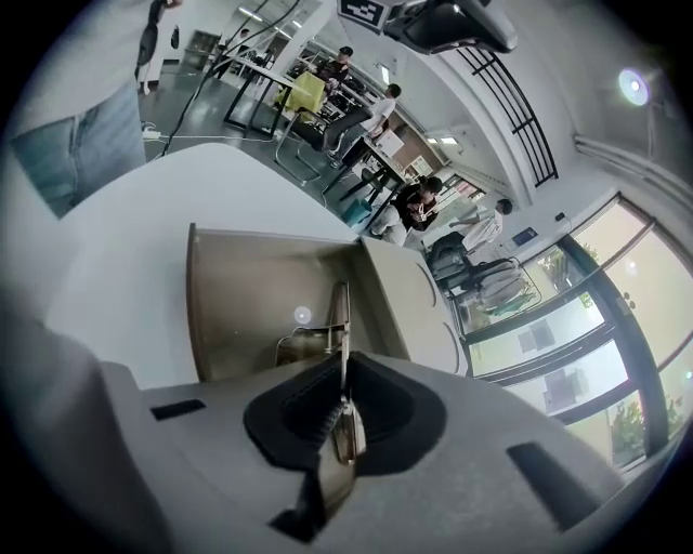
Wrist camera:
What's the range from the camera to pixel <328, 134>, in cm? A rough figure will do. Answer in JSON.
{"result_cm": 126}
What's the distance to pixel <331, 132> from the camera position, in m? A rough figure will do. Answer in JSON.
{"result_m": 1.29}
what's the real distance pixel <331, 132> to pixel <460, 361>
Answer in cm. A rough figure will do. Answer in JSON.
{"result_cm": 187}
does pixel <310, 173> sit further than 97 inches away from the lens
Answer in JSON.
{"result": false}
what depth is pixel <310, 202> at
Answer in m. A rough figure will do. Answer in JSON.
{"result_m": 0.23}
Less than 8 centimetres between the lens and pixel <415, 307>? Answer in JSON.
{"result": false}
